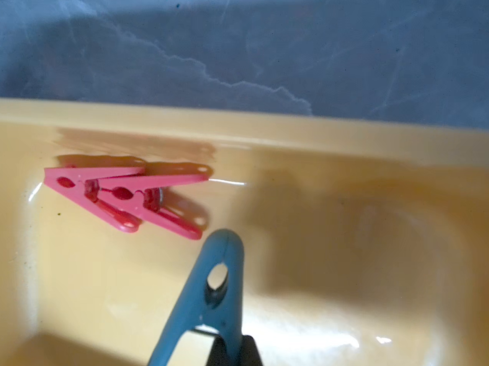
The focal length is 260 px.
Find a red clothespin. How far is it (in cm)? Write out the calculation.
Location: (119, 194)
Endpoints: (120, 229), (127, 167)
Apparent size = √((127 − 120)² + (229 − 167)²) = 62 px
Physical size ≈ 2.8 cm
Distance from the camera = focal length × physical size / apparent size = 260 × 2.8 / 62 = 11.7 cm
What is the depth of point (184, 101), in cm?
12.3
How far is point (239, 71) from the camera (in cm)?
11.5
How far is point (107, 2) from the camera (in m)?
0.13
